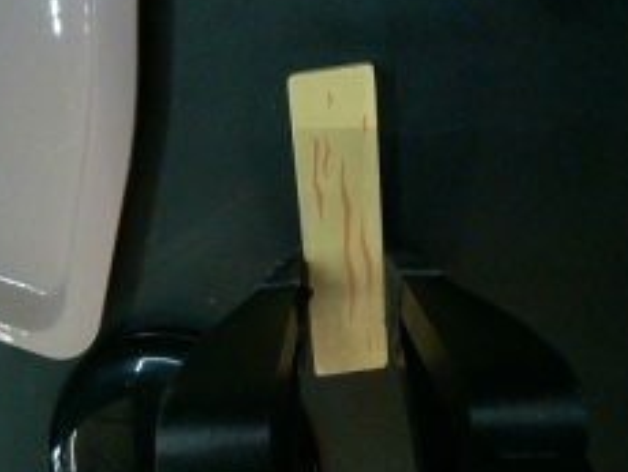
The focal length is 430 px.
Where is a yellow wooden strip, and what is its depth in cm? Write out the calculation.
Position in the image: (345, 214)
Opposite edges: (302, 223), (381, 216)
Apparent size = sqrt((381 - 302)^2 + (223 - 216)^2) = 79 px
Real size: about 2.3 cm
Depth = focal length * real size / apparent size = 430 * 2.3 / 79 = 12.5 cm
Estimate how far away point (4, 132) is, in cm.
13.9
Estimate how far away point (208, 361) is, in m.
0.083
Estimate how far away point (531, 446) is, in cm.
7.2
